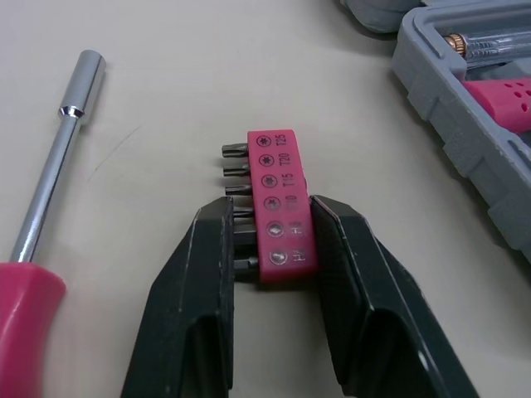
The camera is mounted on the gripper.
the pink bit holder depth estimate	9.1 cm
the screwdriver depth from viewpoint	9.6 cm
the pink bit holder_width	1.6 cm
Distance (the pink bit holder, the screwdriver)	7.0 cm
